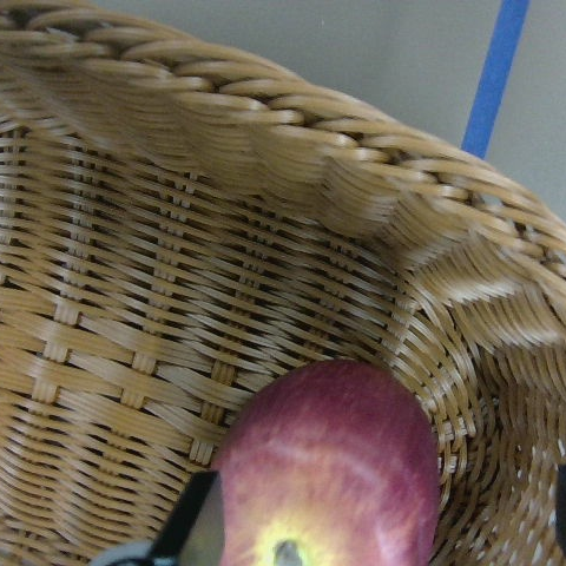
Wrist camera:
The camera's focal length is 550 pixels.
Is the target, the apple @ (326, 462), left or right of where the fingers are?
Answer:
Left
